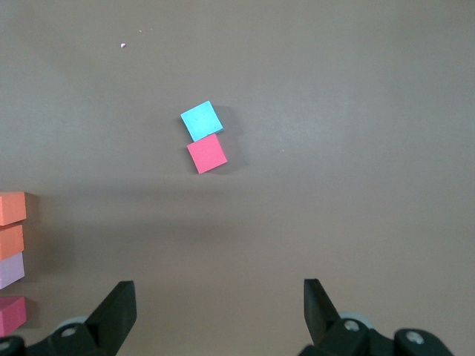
[INFO] lateral correction for the light blue cube at column 202, row 122: Left
[INFO] end effector line-up move for the red-pink cube at column 206, row 152: Left 48 millimeters and up 66 millimeters
[INFO] the light blue cube at column 202, row 122 approach depth from the jaw tips: 396 millimeters
